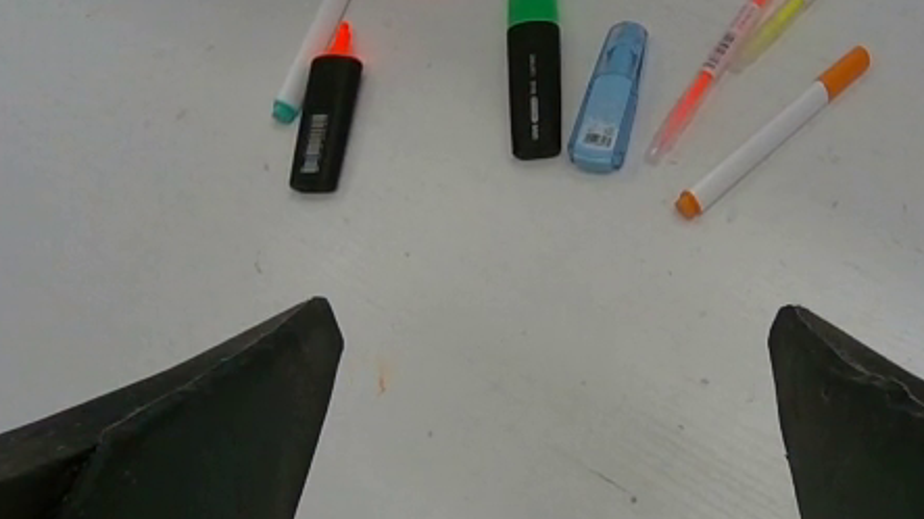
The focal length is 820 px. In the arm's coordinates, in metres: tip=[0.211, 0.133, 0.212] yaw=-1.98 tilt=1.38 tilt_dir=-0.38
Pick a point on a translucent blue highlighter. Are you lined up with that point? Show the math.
Translucent blue highlighter: pixel (597, 149)
Where the gripper would land if lowered vertically: (635, 509)
Offset right in the picture ≈ -0.013 m
Offset up in the picture ≈ 0.159 m
Picture right, in the arm's axes = (cos(yaw), sin(yaw)) = (cos(-1.98), sin(-1.98)) = (-0.398, -0.917)
Picture up, in the arm's axes = (-sin(yaw), cos(yaw)) = (0.917, -0.398)
Move = offset right · picture right + offset up · picture up = -0.013 · (-0.398, -0.917) + 0.159 · (0.917, -0.398) = (0.151, -0.051) m
New position = tip + move = (0.211, 0.133) + (0.151, -0.051) = (0.362, 0.082) m
Distance to move = √(0.151² + (-0.051)²) = 0.159 m
Lined up (within 0.02 m)? 0.159 ≥ 0.02, so no
